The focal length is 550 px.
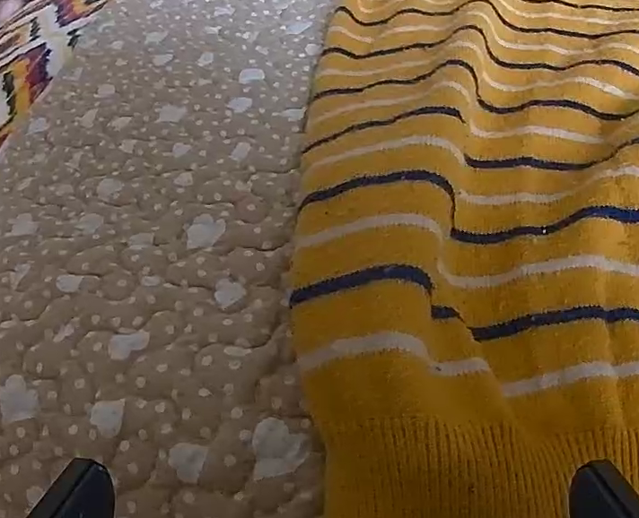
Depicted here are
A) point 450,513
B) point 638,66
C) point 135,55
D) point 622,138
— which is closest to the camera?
point 450,513

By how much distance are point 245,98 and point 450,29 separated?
11.1cm

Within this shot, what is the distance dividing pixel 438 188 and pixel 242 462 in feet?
0.34

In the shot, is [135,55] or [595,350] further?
[135,55]

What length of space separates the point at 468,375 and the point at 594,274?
0.197ft

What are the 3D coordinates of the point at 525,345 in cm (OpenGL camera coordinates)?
(6.2, -2.5, -15.6)

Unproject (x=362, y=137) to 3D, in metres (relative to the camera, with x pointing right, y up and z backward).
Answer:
(0.016, 0.045, -0.202)

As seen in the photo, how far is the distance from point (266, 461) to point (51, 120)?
24.8cm

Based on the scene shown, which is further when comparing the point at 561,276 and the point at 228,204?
the point at 228,204

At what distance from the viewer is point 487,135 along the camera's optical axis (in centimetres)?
22.5

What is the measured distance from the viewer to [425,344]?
137mm

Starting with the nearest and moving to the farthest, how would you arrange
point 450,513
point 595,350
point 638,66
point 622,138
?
point 450,513 < point 595,350 < point 622,138 < point 638,66

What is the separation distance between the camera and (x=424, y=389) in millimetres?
130

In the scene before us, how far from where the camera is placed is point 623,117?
0.718ft

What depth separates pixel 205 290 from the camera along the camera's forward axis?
194mm

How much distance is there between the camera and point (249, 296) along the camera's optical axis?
189mm

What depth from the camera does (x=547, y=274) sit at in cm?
16.8

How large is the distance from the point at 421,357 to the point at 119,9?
376 mm

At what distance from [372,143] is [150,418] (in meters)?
0.12

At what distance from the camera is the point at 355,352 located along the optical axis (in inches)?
5.35

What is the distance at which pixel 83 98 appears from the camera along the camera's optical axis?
0.992 ft

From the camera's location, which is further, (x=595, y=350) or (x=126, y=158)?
(x=126, y=158)

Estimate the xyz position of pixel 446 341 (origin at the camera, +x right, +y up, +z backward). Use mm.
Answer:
(35, -23, -148)
